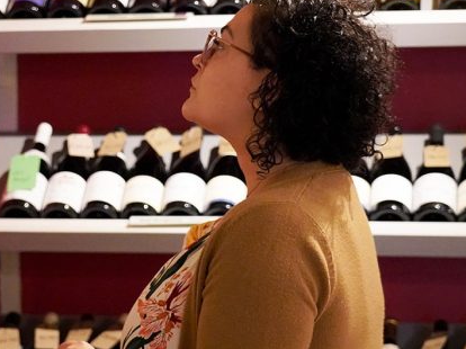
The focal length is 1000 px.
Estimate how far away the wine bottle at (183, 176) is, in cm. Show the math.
Endpoints: (193, 126), (182, 215)
Real size ≈ 22.6 cm
Size in the image = √((193 - 182)² + (215 - 126)²) = 90 px
Distance = focal length × real size / size in the image = 1000 × 22.6 / 90 = 251.1 cm
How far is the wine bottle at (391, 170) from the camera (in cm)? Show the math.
Endpoints: (394, 131), (390, 221)
Real size ≈ 22.3 cm
Size in the image = √((394 - 390)² + (221 - 131)²) = 90 px
Distance = focal length × real size / size in the image = 1000 × 22.3 / 90 = 247.8 cm
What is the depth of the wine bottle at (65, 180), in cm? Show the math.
Endpoints: (79, 132), (59, 218)
Real size ≈ 22.5 cm
Size in the image = √((79 - 59)² + (218 - 132)²) = 88 px
Distance = focal length × real size / size in the image = 1000 × 22.5 / 88 = 255.7 cm
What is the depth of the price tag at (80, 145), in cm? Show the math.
Endpoints: (66, 145), (94, 145)
Real size ≈ 7.3 cm
Size in the image = 94 - 66 = 28 px
Distance = focal length × real size / size in the image = 1000 × 7.3 / 28 = 260.7 cm
